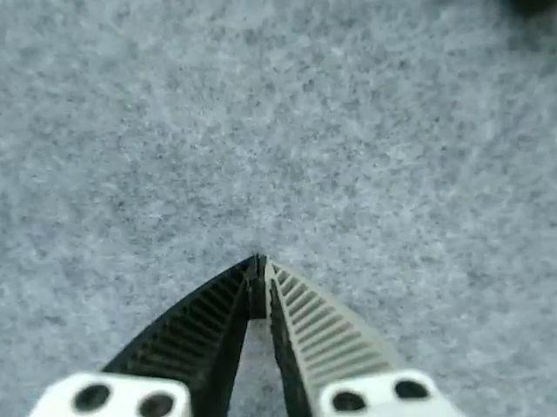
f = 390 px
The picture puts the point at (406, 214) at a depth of 11.0cm.
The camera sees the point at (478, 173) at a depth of 10.5cm.
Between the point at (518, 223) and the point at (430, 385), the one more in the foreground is the point at (430, 385).
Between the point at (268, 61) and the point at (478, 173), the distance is 6.3cm.
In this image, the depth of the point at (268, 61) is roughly 10.2cm.
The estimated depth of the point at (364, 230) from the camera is 11.2cm.
